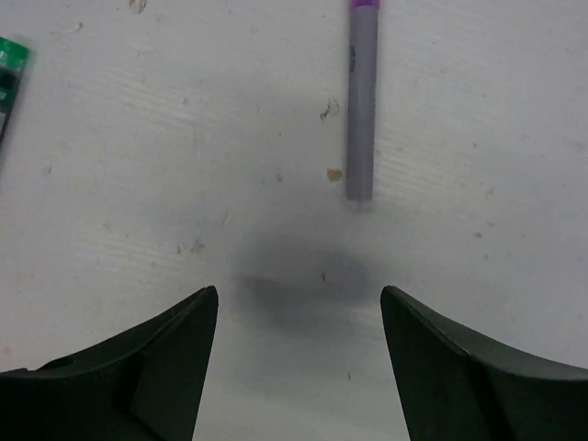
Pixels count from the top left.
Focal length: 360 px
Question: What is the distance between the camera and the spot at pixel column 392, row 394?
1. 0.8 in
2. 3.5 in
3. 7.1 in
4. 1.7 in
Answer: 3.

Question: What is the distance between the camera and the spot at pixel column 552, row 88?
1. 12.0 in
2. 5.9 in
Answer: 2.

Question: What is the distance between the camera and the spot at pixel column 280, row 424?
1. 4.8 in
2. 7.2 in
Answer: 2.

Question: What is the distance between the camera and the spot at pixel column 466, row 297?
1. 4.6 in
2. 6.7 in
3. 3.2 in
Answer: 2.

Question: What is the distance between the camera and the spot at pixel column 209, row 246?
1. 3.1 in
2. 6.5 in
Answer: 2.

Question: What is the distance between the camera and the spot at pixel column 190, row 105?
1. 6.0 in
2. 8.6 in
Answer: 1.

